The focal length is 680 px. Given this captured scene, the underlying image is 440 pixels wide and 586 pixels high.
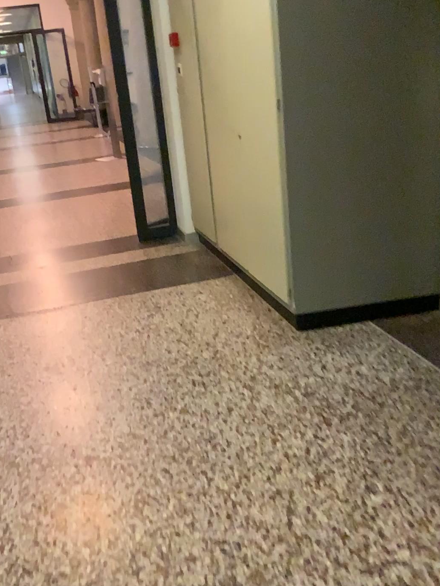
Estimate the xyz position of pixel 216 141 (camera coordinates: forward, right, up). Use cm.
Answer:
(419, -2, 94)

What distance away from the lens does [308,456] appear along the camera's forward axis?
247cm

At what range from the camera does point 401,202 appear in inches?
132

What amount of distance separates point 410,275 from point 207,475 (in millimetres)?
1673

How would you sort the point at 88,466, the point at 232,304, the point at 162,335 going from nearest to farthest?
the point at 88,466 < the point at 162,335 < the point at 232,304

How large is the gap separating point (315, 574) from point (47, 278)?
3285 millimetres

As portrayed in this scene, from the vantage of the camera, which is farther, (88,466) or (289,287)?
(289,287)

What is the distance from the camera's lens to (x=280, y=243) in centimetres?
340

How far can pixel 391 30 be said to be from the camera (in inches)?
121

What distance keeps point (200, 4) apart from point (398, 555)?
3.26 meters

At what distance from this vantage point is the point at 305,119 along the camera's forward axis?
3148 mm

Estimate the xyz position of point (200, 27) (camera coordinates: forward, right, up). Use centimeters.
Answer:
(406, -12, 160)

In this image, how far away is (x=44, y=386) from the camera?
3.21m

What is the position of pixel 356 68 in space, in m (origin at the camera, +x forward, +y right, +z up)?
(3.11, 0.62, 1.03)

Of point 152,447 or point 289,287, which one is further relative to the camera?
point 289,287

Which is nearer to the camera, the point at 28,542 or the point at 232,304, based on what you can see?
the point at 28,542

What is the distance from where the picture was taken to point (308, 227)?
3.33 metres

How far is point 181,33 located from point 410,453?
3.26m

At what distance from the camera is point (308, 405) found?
2.82 meters

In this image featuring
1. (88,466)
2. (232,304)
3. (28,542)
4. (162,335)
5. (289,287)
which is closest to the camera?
(28,542)

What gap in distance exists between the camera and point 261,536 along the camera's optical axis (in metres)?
2.09

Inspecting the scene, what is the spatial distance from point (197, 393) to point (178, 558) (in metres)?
1.04

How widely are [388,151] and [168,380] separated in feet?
4.97
